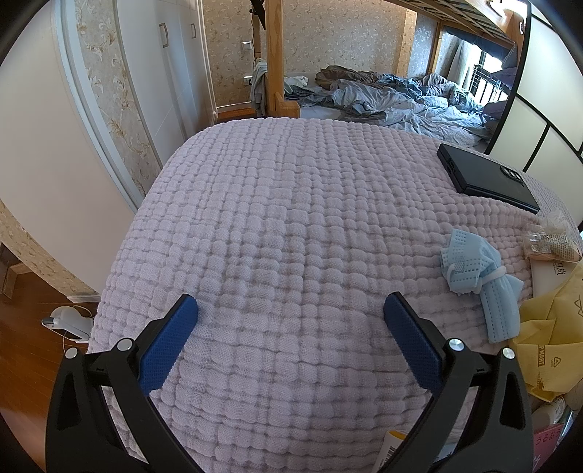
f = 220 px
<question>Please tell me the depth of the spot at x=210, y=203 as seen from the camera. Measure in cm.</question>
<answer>14.9</answer>
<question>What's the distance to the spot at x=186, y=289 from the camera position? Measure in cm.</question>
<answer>11.3</answer>
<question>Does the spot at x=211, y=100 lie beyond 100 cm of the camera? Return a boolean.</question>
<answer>True</answer>
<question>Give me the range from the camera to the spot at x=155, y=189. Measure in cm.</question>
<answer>16.0</answer>
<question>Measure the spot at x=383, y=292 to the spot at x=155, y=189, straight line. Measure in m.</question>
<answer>0.182</answer>
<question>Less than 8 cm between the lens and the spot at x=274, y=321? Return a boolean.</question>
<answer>False</answer>
